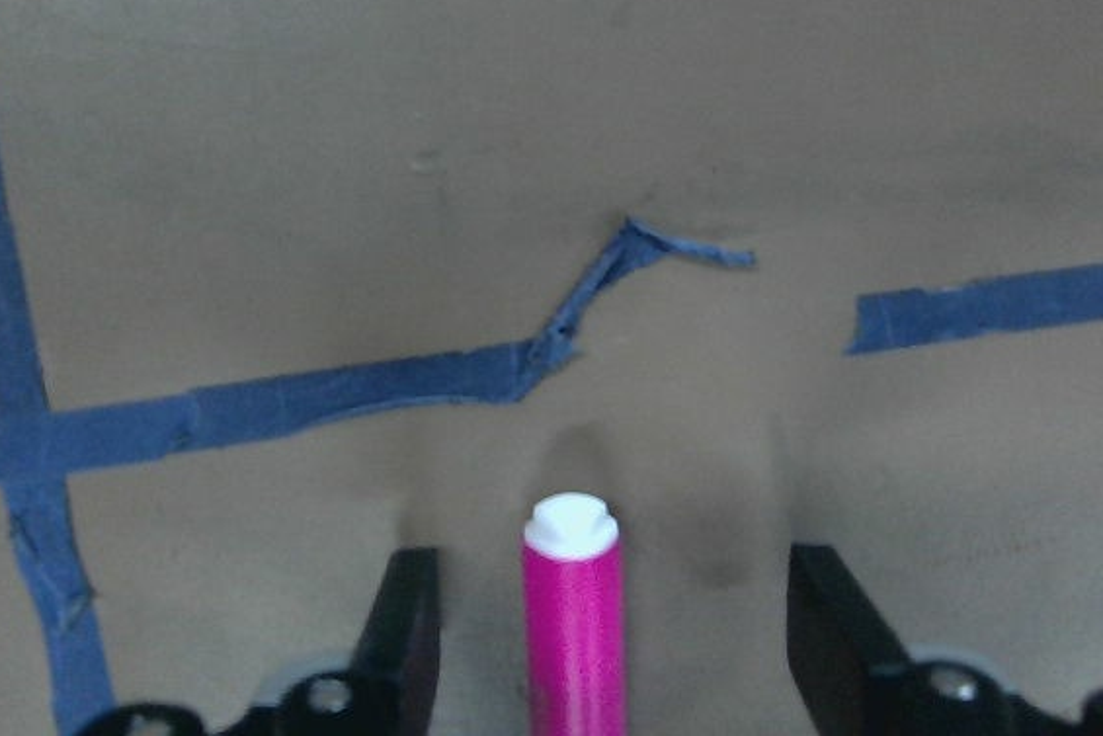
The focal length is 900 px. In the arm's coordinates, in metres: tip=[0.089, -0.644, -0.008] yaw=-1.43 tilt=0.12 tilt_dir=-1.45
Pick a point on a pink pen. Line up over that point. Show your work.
Pink pen: pixel (572, 565)
Where the gripper would land: (613, 600)
Gap right in the picture ≈ -0.009 m
Gap up in the picture ≈ 0.014 m
Picture right, in the arm's axes = (cos(yaw), sin(yaw)) = (cos(-1.43), sin(-1.43)) = (0.140, -0.990)
Picture up, in the arm's axes = (-sin(yaw), cos(yaw)) = (0.990, 0.140)
Move = gap right × picture right + gap up × picture up = -0.009 × (0.140, -0.990) + 0.014 × (0.990, 0.140) = (0.013, 0.011) m
Goal = tip + move = (0.089, -0.644) + (0.013, 0.011) = (0.102, -0.633) m
Distance to move = √(0.013² + 0.011²) = 0.017 m
Already lined up (within 0.02 m)? 0.017 < 0.02, so yes
